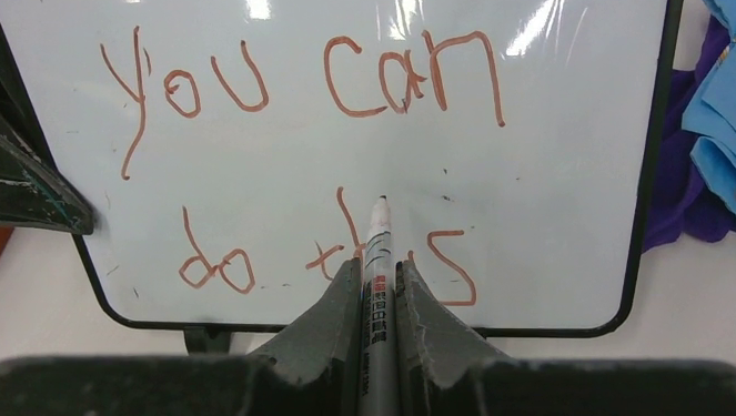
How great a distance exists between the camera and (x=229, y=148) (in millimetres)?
234

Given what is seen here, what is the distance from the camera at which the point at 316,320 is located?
96mm

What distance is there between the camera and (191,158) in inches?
9.42

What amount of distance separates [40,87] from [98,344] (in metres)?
0.165

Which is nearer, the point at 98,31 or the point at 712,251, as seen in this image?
the point at 98,31

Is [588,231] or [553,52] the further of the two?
[588,231]

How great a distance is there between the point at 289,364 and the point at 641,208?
0.201m

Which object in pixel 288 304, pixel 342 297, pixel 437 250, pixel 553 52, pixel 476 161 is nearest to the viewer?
pixel 342 297

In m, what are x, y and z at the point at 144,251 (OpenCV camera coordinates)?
(-0.123, 0.024, 0.267)

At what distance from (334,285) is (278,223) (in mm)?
135

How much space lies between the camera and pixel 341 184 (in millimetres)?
233

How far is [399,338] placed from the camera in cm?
10.5

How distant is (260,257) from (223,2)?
0.125m

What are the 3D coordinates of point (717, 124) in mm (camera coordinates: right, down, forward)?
(206, -49, 273)

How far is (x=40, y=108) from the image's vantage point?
240 mm

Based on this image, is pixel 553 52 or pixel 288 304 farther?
pixel 288 304

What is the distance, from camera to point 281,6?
0.667 feet

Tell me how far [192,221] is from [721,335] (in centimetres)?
30.6

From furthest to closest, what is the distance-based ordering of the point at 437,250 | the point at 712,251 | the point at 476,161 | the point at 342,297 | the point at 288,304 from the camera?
1. the point at 712,251
2. the point at 288,304
3. the point at 437,250
4. the point at 476,161
5. the point at 342,297

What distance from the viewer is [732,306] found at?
27.6 cm

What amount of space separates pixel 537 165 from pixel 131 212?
0.208 m

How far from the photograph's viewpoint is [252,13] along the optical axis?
0.206 meters

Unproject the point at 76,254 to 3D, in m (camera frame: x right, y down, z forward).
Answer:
(-0.208, 0.033, 0.346)
